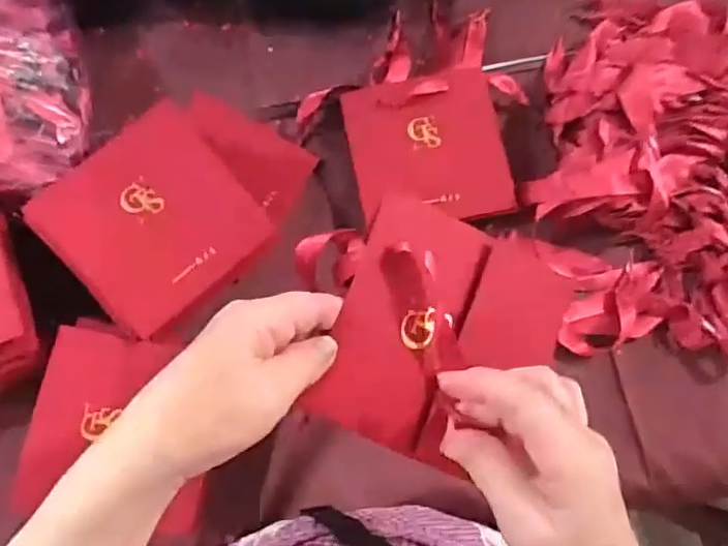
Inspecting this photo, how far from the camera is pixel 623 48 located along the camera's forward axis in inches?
23.22

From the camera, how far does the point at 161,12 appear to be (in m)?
0.63

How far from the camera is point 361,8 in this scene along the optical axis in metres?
0.66

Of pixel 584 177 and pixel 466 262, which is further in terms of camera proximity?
pixel 584 177

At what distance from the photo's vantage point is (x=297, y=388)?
0.30 metres

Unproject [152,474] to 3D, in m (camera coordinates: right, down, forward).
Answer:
(-0.092, 0.087, 0.262)

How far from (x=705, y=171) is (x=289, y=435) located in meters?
0.45

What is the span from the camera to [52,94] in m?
0.54

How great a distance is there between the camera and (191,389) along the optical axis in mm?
270

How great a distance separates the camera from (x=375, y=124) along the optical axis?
574 mm

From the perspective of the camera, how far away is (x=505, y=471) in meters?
0.29

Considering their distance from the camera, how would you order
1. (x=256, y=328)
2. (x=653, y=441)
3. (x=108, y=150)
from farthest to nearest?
(x=653, y=441) > (x=108, y=150) > (x=256, y=328)

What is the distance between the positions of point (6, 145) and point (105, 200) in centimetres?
11.1

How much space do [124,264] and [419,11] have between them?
1.340 ft

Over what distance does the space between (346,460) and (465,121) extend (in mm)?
333

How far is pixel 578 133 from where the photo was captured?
558 millimetres

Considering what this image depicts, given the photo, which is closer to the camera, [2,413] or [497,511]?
[497,511]

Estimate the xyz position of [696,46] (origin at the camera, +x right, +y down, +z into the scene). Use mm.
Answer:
(328, -224, 595)

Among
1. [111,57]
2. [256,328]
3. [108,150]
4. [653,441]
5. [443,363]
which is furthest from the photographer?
[111,57]

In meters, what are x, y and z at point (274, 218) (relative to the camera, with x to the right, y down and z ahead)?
(-0.086, -0.052, 0.582)

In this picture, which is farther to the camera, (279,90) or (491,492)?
(279,90)

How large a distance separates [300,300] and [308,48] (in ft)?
1.38

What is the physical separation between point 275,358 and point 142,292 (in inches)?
9.58
